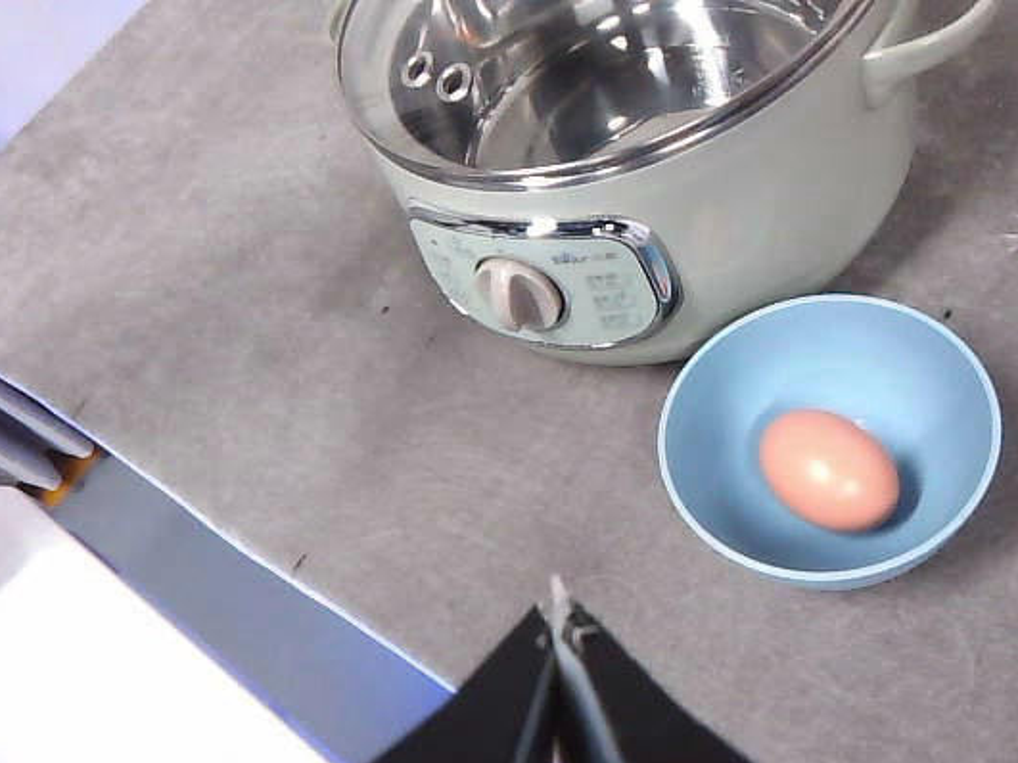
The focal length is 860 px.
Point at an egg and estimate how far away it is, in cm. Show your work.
Pixel: (825, 470)
Edge pixels: (769, 423), (886, 517)
Apparent size = √((886 − 769)² + (517 − 423)²) = 150 px
True size ≈ 5.8 cm
Depth = focal length × true size ÷ apparent size = 860 × 5.8 ÷ 150 = 33.3 cm
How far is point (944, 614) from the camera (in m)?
0.33
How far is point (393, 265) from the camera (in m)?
0.52
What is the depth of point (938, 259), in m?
0.40
